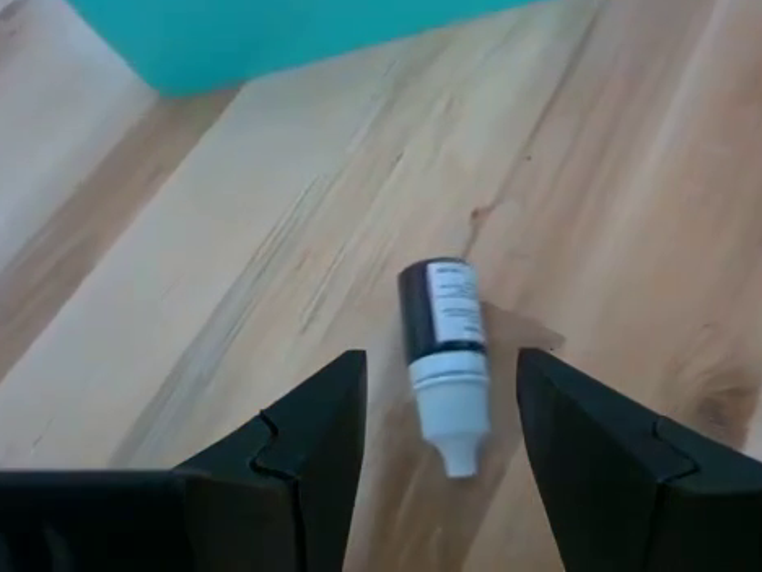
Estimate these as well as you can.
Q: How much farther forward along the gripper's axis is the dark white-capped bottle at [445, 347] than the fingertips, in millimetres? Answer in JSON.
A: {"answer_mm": 7}
